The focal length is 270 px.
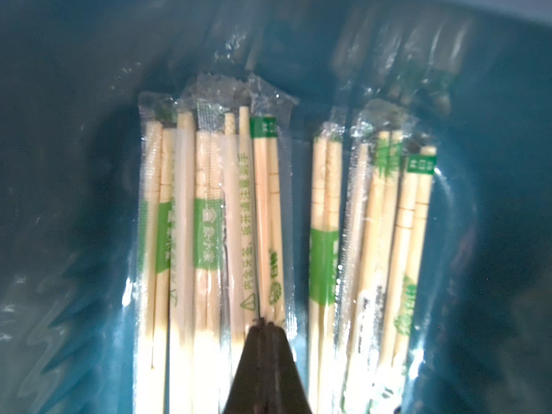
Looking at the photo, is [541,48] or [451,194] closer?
[541,48]

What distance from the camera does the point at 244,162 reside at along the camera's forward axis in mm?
97

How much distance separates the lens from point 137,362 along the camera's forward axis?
112 mm

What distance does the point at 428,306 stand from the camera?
11.5cm

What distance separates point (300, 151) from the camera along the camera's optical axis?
0.335 ft

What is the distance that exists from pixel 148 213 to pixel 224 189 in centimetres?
3.1

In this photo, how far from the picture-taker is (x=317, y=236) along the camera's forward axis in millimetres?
103

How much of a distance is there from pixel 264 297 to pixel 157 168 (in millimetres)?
61

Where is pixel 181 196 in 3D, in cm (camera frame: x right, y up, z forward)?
(-3.6, 0.4, 9.9)

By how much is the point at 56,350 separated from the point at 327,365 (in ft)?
0.342

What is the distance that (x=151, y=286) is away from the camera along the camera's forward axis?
10.6 cm

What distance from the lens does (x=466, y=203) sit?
10.4cm

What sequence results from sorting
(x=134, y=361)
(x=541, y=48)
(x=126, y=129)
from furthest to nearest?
(x=134, y=361)
(x=126, y=129)
(x=541, y=48)

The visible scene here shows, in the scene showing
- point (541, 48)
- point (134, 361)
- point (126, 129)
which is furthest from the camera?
point (134, 361)

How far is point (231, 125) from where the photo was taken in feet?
0.311

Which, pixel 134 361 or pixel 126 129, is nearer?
pixel 126 129

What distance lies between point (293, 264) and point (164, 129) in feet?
0.232

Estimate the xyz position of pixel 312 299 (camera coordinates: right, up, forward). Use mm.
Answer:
(14, -34, 108)

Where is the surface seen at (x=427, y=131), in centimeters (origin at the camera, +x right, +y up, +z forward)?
(5.3, 2.5, 9.6)

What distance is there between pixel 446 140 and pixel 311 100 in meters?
0.049

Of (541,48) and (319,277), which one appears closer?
(541,48)

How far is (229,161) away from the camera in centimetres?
9.6

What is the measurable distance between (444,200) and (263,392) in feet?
0.292
